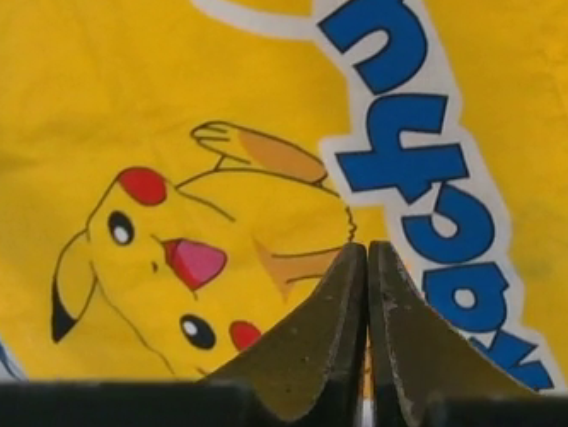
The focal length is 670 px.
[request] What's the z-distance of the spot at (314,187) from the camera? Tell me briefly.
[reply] About 0.348 m from the camera.
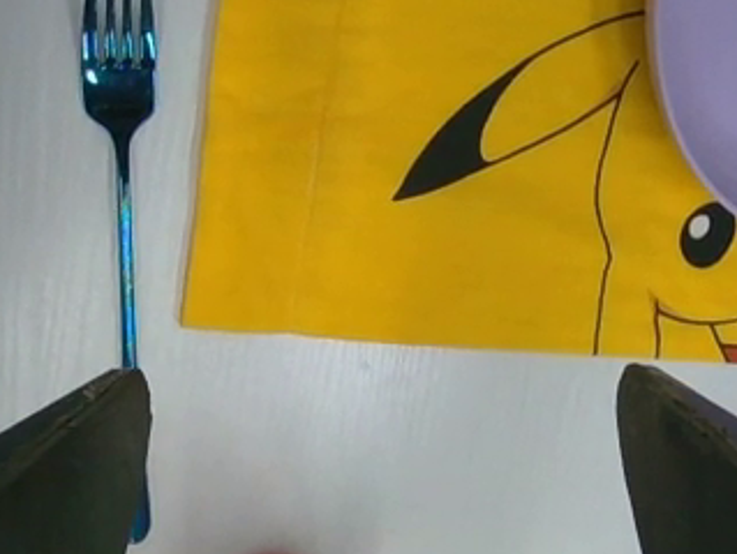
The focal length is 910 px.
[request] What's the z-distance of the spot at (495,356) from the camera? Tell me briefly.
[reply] About 0.375 m from the camera.
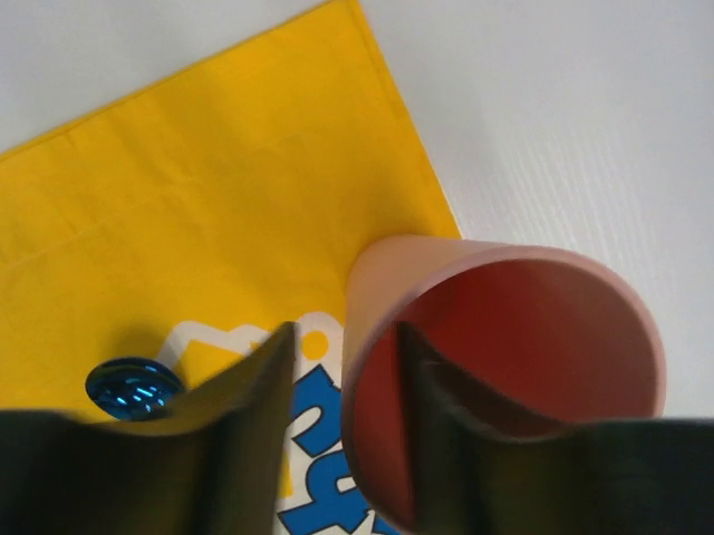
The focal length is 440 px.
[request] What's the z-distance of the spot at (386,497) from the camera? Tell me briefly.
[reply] About 0.115 m from the camera.
